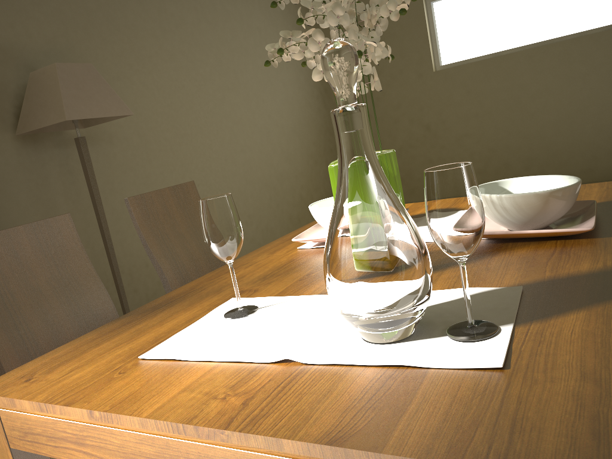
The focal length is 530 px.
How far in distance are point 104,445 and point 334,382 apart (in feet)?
1.16

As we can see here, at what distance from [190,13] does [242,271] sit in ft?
13.1

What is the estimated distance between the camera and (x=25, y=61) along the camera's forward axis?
3.36m

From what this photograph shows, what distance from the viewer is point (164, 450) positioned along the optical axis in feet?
2.28

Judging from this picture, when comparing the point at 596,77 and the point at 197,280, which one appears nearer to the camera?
the point at 197,280

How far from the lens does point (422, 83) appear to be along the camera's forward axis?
637 centimetres

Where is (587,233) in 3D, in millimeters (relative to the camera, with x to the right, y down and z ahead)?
(591, 8, 1113)

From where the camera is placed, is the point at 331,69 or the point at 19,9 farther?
the point at 19,9

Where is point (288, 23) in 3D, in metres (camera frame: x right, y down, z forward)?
(-0.21, -2.39, 6.16)

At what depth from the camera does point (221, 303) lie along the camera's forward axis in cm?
113

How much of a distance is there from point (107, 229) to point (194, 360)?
2.78 meters

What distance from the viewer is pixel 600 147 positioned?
5635mm

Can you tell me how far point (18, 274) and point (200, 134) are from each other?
3453 mm

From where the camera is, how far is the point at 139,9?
13.8 ft

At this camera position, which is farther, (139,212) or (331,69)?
(139,212)

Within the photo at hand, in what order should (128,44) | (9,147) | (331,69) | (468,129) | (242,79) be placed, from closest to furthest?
(331,69), (9,147), (128,44), (242,79), (468,129)

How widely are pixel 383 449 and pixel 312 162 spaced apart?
19.5 feet

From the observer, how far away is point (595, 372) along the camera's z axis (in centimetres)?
58

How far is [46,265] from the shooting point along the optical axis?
147 centimetres

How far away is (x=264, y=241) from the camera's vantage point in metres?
5.42

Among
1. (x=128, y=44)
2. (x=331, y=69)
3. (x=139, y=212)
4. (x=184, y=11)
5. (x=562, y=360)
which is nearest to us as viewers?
(x=562, y=360)

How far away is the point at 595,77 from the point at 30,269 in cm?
578

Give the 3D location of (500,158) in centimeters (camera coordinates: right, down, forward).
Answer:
(226, -82, 615)
